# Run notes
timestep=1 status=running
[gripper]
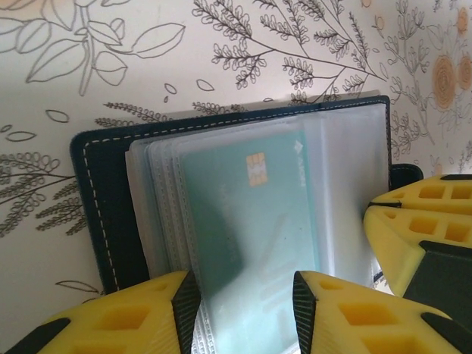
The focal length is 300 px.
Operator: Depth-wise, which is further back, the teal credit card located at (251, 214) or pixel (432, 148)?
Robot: pixel (432, 148)
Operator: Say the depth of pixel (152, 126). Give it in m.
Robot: 0.094
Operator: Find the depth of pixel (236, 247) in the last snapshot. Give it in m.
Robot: 0.105
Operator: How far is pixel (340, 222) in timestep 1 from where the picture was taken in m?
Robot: 0.141
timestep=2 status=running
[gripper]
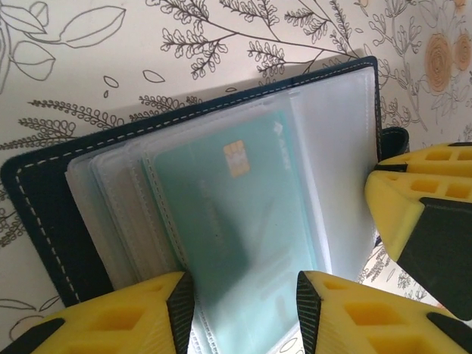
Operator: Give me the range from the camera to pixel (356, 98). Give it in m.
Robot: 0.142
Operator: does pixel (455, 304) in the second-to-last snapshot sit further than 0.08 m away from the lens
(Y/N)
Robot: Y
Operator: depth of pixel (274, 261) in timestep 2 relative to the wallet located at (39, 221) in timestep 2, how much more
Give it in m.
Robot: 0.039
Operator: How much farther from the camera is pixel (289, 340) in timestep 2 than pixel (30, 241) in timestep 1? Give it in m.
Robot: 0.060
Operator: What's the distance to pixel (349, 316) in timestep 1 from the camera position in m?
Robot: 0.070
